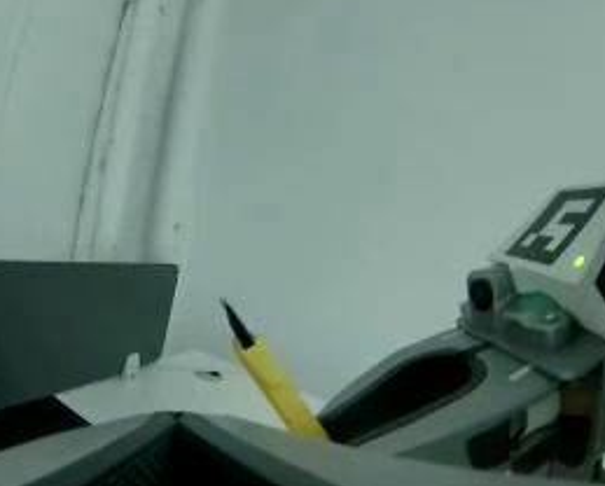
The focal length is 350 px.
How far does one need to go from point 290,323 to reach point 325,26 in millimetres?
805

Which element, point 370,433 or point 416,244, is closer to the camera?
point 370,433

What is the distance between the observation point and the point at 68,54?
0.505 metres

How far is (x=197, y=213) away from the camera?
0.956 meters

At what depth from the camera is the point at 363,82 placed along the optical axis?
898 mm

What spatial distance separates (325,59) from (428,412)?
3.106 ft

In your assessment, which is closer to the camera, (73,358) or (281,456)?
(281,456)

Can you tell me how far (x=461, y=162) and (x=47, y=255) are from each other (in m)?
0.933

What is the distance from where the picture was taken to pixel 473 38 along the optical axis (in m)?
0.860

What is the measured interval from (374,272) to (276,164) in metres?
0.363

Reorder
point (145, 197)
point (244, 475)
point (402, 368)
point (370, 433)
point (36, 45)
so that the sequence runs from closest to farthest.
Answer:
point (244, 475), point (370, 433), point (402, 368), point (36, 45), point (145, 197)

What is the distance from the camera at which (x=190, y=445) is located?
3.47 inches

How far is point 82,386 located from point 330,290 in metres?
0.601

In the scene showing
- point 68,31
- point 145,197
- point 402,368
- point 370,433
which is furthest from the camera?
point 145,197

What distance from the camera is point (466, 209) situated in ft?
2.798

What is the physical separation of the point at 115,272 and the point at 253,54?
2.453ft

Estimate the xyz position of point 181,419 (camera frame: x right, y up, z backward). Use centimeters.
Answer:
(-3.3, -5.4, -9.5)

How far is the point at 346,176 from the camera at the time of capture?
35.25 inches

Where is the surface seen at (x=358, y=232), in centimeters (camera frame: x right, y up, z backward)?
(13.5, 2.5, -88.7)

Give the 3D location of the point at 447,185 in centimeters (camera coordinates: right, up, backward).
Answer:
(34.5, 13.1, -86.1)

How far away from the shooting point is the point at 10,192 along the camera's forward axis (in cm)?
44.2

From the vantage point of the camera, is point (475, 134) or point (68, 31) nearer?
point (68, 31)

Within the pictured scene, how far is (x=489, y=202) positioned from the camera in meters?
0.845
